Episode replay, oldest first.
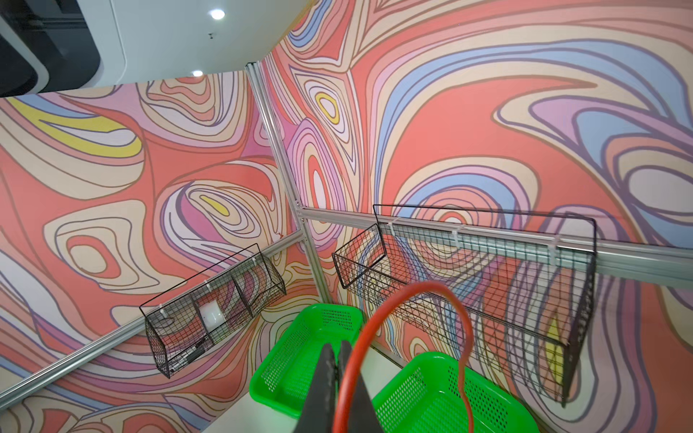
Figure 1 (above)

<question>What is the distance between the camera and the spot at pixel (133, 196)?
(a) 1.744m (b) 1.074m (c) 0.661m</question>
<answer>c</answer>
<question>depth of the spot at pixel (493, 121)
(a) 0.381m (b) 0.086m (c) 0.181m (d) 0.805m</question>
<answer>a</answer>
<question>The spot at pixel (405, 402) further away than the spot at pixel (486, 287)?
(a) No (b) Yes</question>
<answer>b</answer>
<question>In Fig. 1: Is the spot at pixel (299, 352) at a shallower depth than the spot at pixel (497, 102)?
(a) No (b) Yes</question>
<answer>a</answer>
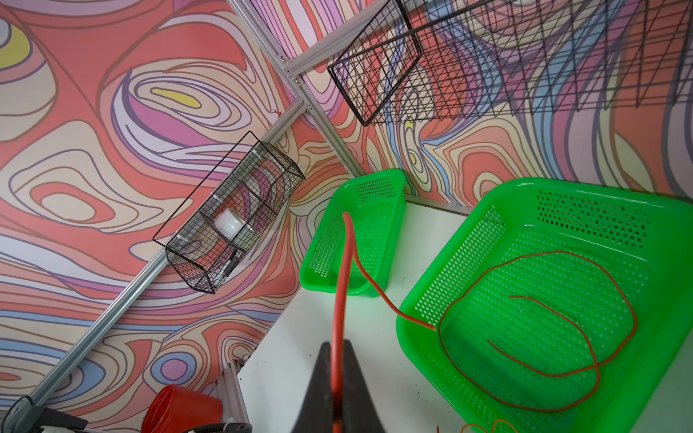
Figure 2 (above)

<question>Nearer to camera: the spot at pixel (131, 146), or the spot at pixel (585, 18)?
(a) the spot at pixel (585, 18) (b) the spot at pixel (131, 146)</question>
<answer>a</answer>
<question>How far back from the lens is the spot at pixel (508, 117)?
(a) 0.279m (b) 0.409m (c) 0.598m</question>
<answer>b</answer>
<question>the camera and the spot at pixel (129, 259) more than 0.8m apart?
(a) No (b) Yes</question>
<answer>a</answer>
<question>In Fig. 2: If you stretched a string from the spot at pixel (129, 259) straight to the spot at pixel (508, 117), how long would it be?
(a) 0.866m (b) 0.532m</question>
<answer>a</answer>
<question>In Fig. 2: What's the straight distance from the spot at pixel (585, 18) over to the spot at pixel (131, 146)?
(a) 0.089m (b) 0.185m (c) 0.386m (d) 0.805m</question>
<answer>d</answer>
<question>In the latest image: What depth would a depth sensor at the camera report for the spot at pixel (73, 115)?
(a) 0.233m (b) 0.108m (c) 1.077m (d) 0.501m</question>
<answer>d</answer>
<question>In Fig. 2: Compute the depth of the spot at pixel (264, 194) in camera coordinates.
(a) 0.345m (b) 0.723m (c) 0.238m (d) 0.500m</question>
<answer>b</answer>
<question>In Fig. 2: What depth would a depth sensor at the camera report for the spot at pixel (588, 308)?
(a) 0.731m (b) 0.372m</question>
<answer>b</answer>
